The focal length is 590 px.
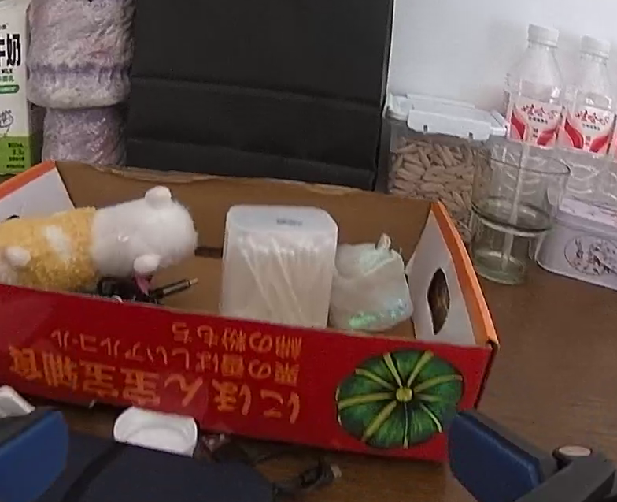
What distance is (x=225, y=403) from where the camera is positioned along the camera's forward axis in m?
0.272

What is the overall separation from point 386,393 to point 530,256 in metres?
0.292

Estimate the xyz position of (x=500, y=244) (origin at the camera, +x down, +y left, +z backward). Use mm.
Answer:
(-6, -169, -496)

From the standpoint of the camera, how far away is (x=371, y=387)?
0.261 meters

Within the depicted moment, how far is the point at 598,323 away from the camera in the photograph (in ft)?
1.472

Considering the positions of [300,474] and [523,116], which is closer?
[300,474]

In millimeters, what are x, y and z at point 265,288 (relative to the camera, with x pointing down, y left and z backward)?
(21, 25, -336)

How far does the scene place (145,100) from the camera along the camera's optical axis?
1.864ft

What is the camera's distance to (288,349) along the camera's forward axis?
10.06 inches

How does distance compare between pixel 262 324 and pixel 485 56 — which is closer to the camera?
pixel 262 324

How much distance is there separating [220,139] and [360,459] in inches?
14.77

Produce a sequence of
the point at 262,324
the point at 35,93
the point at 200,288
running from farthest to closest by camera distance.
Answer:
the point at 35,93, the point at 200,288, the point at 262,324

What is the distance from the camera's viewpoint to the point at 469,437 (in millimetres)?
123

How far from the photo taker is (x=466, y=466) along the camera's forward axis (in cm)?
12.4

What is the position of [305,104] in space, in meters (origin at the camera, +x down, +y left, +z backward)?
(-0.138, 0.001, -0.541)

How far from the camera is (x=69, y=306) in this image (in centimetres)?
25.6

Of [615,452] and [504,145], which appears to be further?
[504,145]

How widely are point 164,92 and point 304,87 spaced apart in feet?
0.473

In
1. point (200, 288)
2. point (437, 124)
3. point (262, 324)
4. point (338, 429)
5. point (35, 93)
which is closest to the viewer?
point (262, 324)

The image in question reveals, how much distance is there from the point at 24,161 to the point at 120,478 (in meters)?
0.549

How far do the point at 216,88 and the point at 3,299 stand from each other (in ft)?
1.154

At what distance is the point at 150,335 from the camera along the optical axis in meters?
0.259

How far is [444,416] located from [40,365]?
0.204 m
